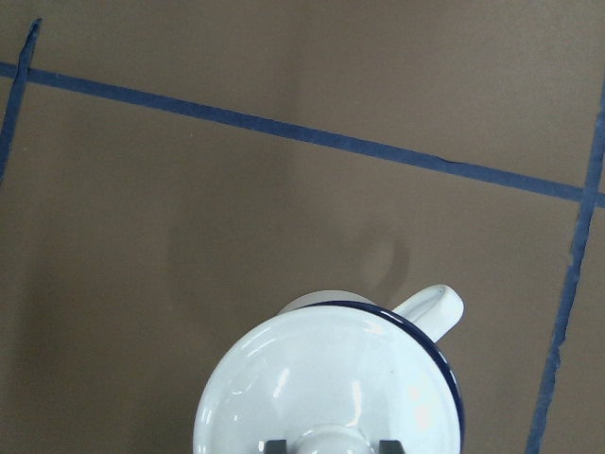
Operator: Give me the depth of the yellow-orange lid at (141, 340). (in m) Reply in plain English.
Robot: The camera can't see the yellow-orange lid from here.
Operator: 0.68 m: is the surface at (359, 209) farther than that from the camera? Yes or no?
Robot: no
Operator: Give the pixel coordinates of the white lid.
Robot: (320, 392)
